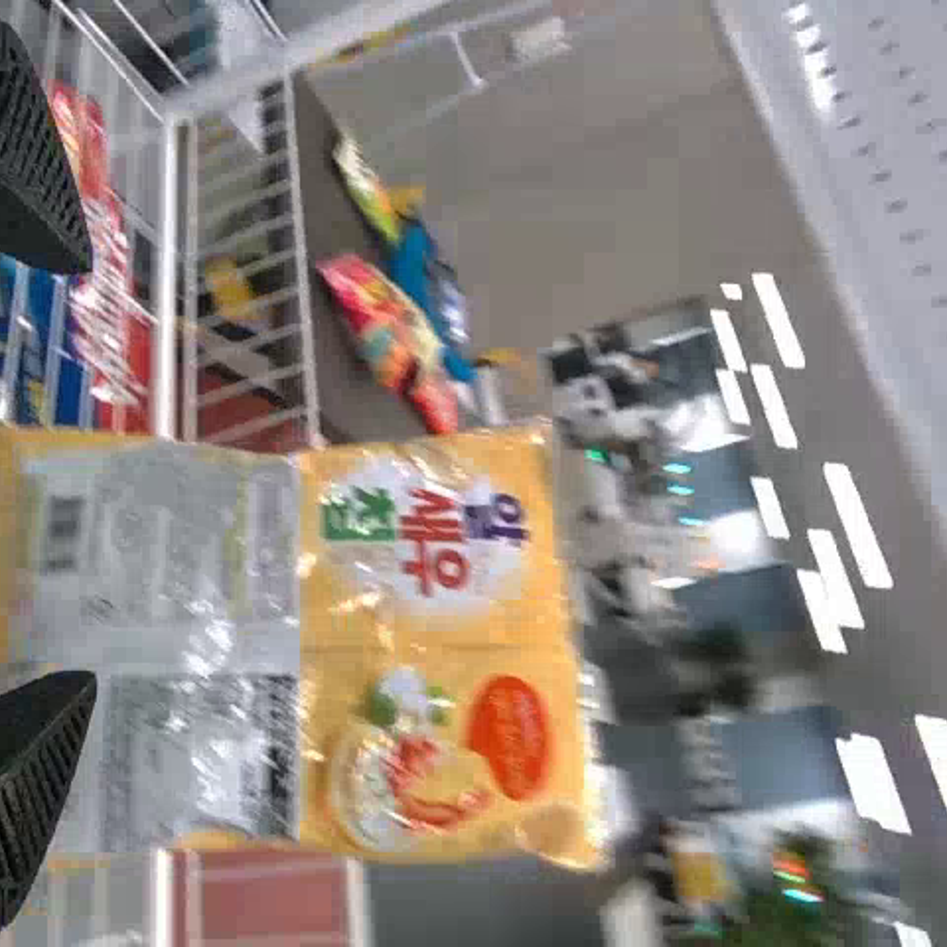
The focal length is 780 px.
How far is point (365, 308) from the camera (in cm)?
127.8
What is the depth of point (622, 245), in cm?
216.0
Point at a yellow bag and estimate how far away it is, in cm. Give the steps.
Pixel: (435, 652)
Opposite edges: (291, 459), (293, 842)
Span in pixels = √((293 − 291)² + (842 − 459)²) = 383 px
True span ≈ 14.0 cm
Depth = focal length × true span / span in pixels = 780 × 14.0 / 383 = 28.5 cm
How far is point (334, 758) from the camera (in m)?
0.276
